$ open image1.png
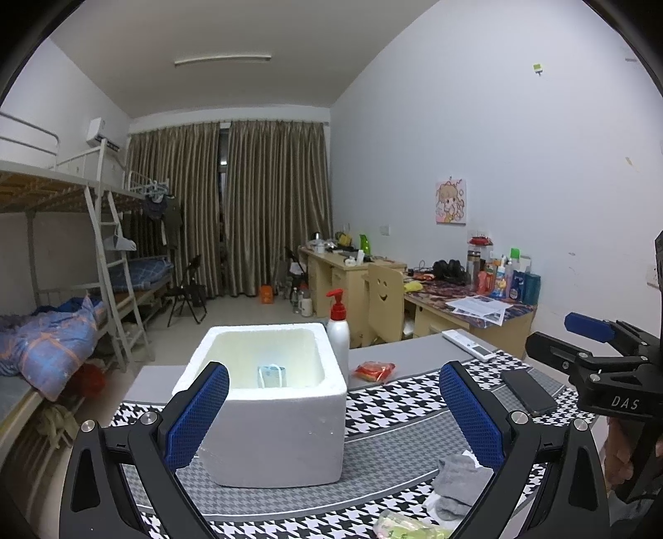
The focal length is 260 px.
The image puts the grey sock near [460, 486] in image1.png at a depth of 0.218 meters.
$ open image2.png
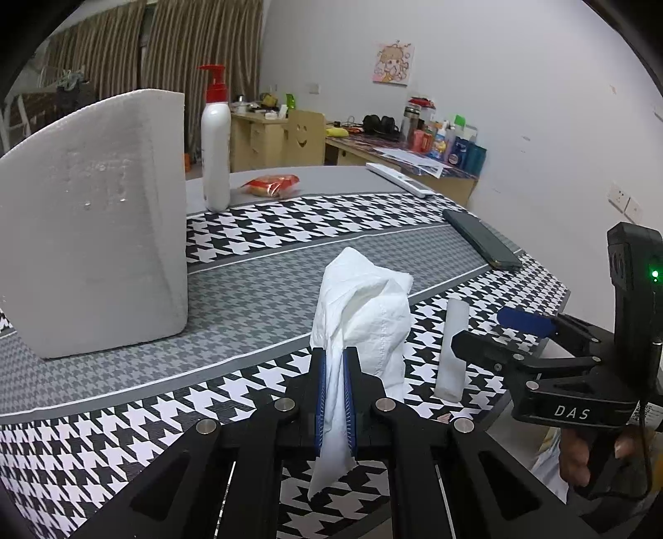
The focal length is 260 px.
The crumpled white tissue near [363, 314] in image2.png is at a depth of 0.143 meters.
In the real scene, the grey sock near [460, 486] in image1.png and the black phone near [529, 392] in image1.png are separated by 0.292 meters, point to point.
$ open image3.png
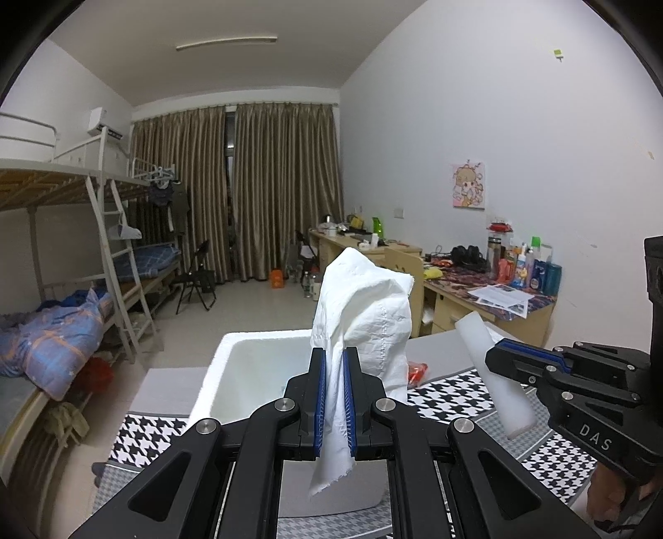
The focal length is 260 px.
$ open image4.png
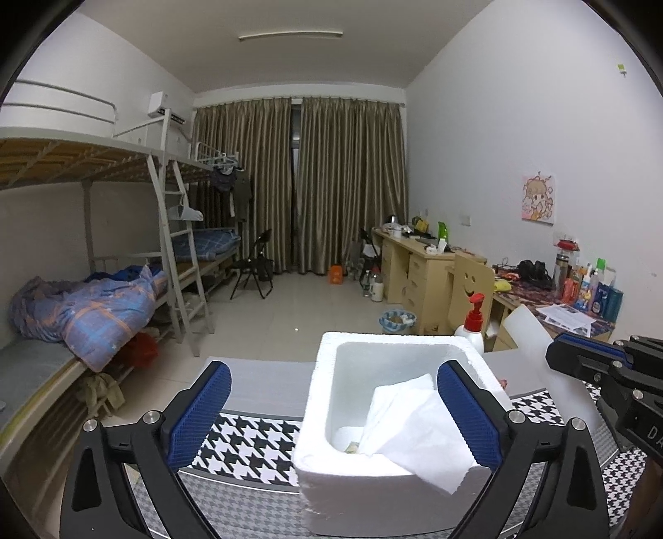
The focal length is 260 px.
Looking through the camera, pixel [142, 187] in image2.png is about 0.089 meters away.
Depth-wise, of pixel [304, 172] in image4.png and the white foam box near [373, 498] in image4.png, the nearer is the white foam box near [373, 498] in image4.png.
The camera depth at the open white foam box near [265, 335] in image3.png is 0.309 meters.
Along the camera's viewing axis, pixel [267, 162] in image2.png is 1.612 meters out.
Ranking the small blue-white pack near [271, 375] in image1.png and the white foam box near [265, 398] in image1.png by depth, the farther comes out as the small blue-white pack.
